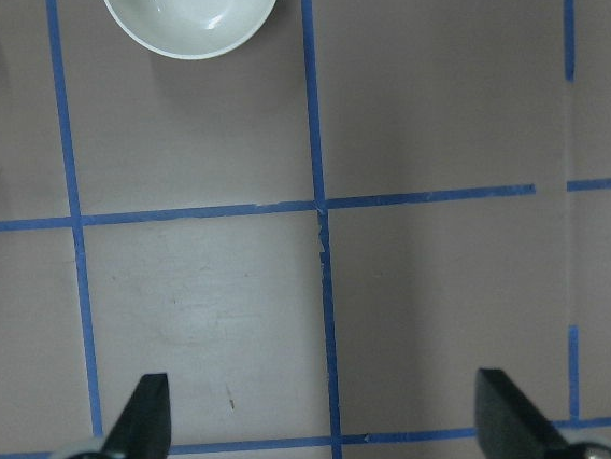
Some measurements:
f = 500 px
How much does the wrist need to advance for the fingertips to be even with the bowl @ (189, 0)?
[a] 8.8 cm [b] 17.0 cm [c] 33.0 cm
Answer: c
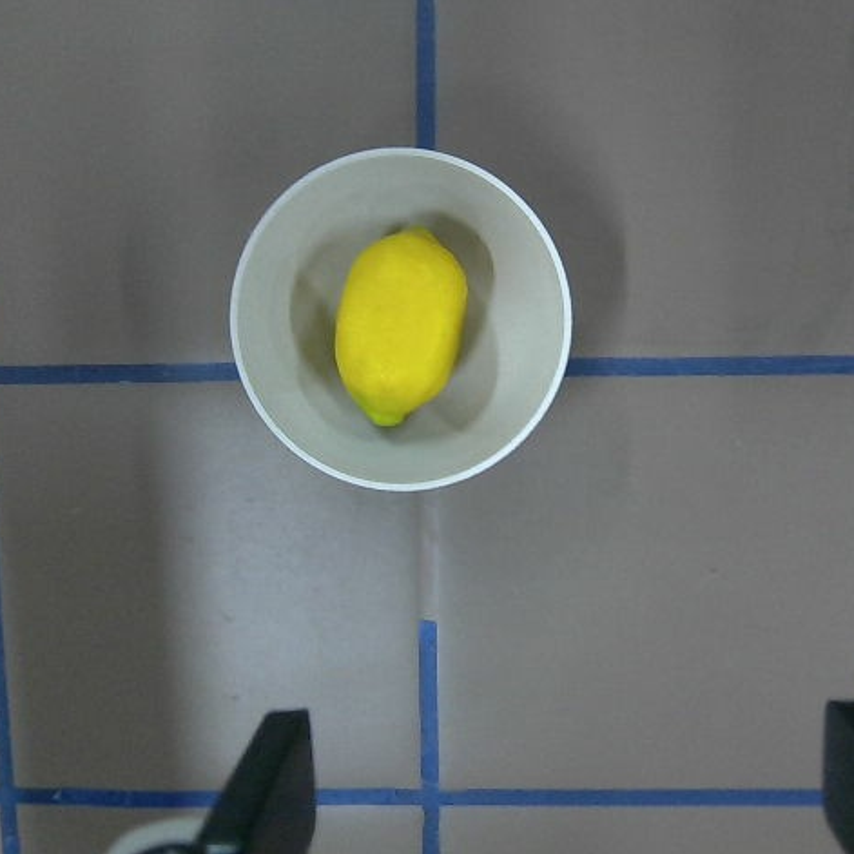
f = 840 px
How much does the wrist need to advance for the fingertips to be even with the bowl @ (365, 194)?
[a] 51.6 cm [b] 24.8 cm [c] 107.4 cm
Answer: b
